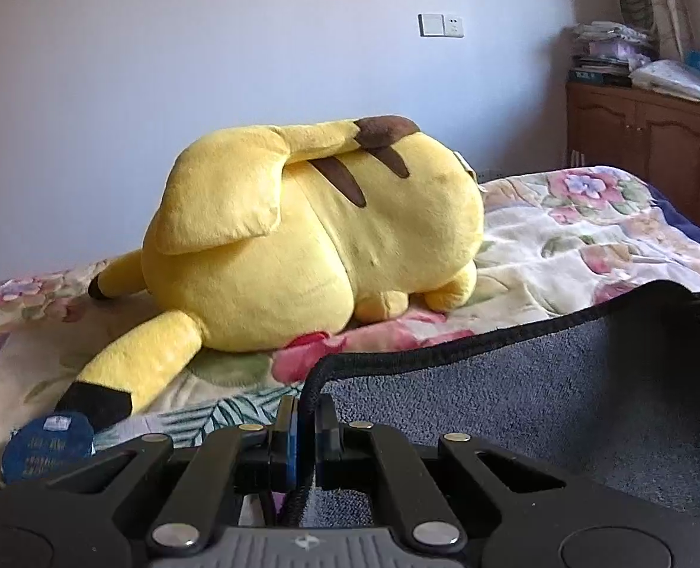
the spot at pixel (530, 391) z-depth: 20.5 cm
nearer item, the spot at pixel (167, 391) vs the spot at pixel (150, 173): The spot at pixel (167, 391)
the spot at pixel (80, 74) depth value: 104.8 cm
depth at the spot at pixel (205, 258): 37.1 cm
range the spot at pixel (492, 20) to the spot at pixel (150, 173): 128.8 cm
